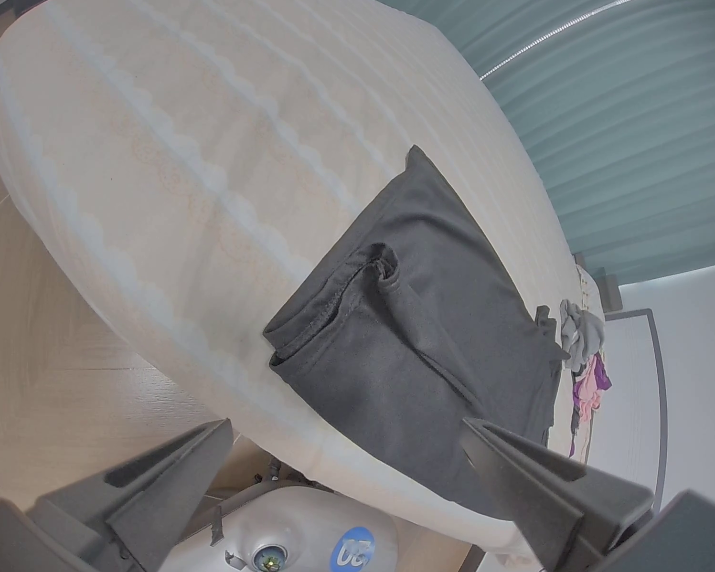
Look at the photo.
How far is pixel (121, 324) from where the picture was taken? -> Approximately 10.5 cm
